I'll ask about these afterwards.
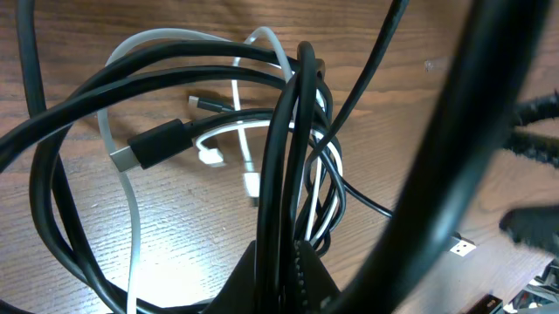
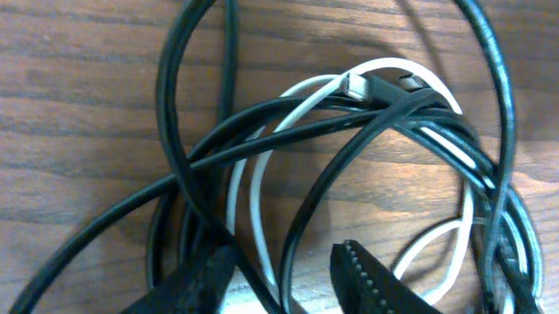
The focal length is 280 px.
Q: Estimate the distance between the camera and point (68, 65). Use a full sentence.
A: The depth of point (68, 65) is 8.5 centimeters.
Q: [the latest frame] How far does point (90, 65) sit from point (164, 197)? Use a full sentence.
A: In the real scene, point (164, 197) and point (90, 65) are separated by 4.7 centimeters, point to point.
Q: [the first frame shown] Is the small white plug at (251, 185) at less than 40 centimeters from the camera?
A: Yep
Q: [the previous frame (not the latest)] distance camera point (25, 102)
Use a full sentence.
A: By my estimate, point (25, 102) is 16.7 centimeters from the camera.
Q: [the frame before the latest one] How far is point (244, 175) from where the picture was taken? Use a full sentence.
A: Looking through the camera, point (244, 175) is about 24.6 centimeters away.
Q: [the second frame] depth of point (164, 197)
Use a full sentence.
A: The camera is separated from point (164, 197) by 9.2 centimeters.
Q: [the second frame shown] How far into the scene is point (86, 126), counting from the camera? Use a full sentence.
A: From the lens, point (86, 126) is about 8.7 centimeters away.
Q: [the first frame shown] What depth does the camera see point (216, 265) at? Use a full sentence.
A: Point (216, 265) has a depth from the camera of 24.3 centimeters.
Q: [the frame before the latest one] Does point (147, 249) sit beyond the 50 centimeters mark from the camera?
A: Nope
